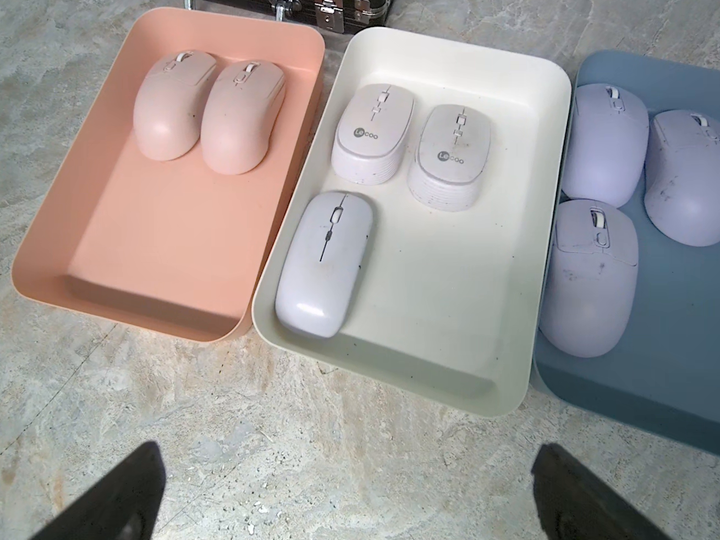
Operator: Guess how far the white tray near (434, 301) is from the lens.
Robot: Roughly 29.8 cm
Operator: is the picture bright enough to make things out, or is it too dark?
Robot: bright enough
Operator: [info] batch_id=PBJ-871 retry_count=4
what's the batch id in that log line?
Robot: the batch id is PBJ-871.
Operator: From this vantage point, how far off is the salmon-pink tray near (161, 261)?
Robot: Roughly 31.0 cm
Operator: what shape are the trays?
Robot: they're rectangular with rounded corners.
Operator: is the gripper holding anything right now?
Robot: no, the gripper is open and isn't holding anything.
